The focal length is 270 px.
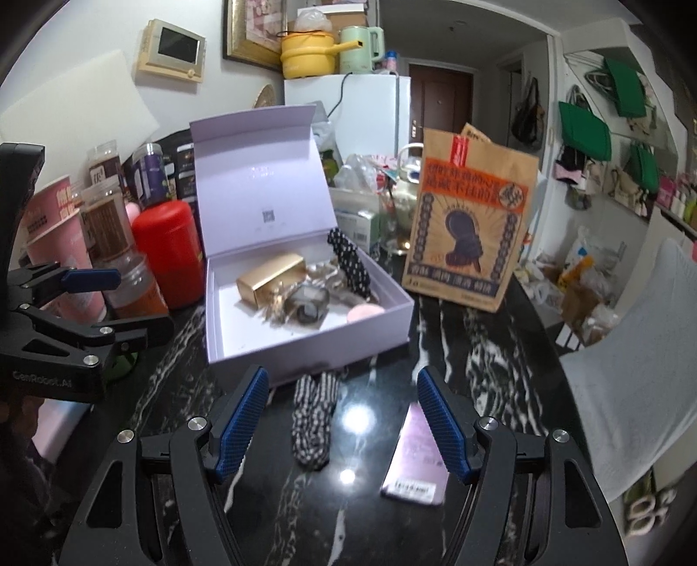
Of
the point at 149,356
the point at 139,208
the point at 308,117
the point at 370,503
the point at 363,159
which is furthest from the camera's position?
the point at 363,159

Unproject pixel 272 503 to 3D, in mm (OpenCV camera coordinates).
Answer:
(-58, 170, 167)

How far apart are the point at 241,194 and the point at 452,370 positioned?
0.400 metres

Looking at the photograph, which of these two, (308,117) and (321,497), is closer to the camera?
(321,497)

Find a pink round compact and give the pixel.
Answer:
[364,311]

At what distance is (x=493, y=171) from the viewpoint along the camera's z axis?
257 millimetres

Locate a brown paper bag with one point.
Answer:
(471, 222)

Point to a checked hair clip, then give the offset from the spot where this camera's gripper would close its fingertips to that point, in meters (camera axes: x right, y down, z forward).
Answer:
[314, 418], offset (-0.026, 0.065, 0.080)

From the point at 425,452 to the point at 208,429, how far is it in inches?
7.32

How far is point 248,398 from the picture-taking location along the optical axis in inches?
3.64

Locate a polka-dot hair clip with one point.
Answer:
(348, 261)

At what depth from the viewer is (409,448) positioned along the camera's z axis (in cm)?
19.6

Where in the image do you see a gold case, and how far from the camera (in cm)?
(270, 270), 37.3 cm

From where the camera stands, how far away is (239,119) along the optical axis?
14.07 inches

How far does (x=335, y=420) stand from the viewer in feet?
0.776

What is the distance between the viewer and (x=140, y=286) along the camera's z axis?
27.1cm

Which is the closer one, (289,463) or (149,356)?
(289,463)

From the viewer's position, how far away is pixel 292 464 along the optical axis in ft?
0.653

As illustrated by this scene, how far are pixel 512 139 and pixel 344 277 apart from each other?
3.007 meters

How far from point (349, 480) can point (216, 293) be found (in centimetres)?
31.2

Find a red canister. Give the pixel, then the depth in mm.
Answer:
(167, 252), 314 mm

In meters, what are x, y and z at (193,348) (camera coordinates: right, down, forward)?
(-0.195, 0.067, 0.306)

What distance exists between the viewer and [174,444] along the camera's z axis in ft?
0.199
